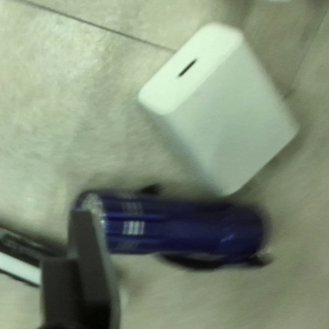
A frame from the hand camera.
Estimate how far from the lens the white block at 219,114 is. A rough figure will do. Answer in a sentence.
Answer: That's 234 mm.
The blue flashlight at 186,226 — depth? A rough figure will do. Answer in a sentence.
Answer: The depth is 251 mm.
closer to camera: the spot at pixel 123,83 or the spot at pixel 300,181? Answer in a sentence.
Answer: The spot at pixel 123,83 is the nearer one.
